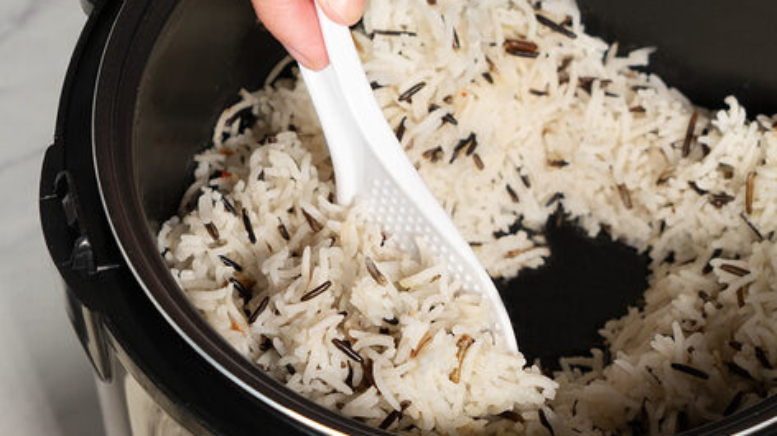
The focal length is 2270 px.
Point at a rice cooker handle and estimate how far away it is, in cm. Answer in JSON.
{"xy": [74, 259], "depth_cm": 67.4}
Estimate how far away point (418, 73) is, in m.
0.808
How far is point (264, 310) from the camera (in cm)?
73.3
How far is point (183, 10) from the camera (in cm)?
73.4
